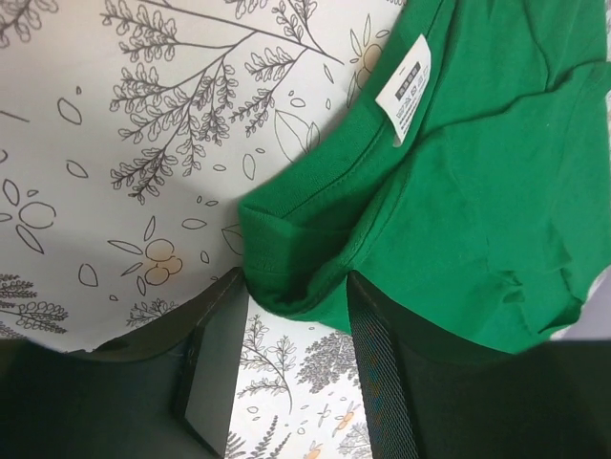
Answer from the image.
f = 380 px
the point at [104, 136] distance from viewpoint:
10.2 cm
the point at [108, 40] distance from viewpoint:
9.3 cm
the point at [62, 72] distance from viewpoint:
9.0 cm
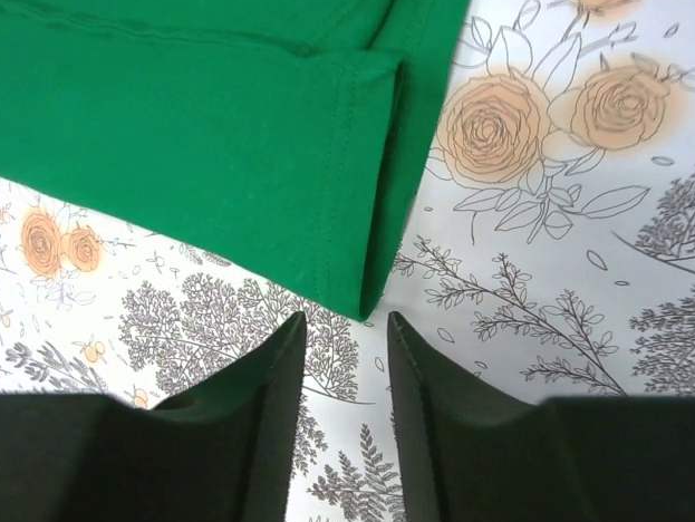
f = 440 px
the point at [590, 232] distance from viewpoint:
15.2 cm
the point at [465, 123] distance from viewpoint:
16.3 cm
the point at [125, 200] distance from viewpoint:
23.4 cm
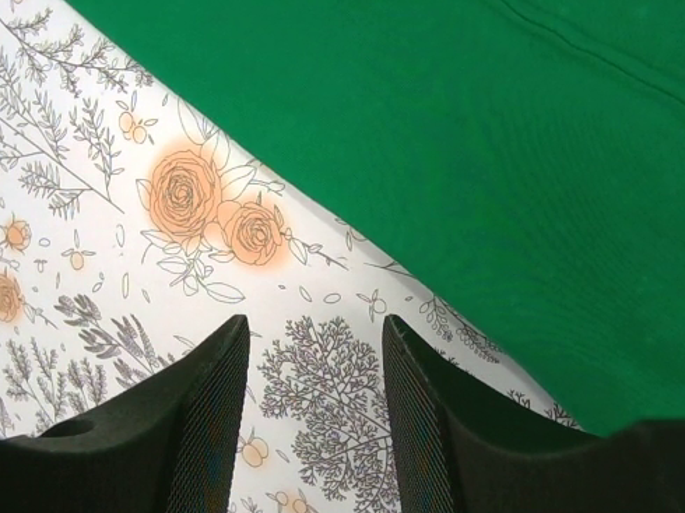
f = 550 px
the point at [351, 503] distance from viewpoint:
22.6 cm
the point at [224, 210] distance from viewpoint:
23.9 cm
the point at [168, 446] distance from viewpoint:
7.1 cm
